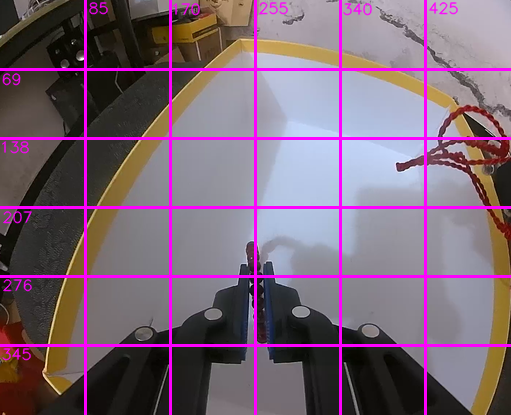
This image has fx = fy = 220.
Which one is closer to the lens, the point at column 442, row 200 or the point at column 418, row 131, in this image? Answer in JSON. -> {"answer": "point at column 442, row 200"}
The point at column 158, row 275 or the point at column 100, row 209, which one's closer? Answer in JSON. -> {"answer": "point at column 100, row 209"}
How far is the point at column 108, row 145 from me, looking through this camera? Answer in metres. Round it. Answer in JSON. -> {"answer_m": 0.26}
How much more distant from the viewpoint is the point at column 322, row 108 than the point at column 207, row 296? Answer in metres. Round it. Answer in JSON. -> {"answer_m": 0.06}
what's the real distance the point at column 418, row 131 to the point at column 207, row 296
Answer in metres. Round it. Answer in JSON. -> {"answer_m": 0.28}
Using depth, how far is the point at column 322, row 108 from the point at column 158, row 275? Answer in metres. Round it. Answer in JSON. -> {"answer_m": 0.24}
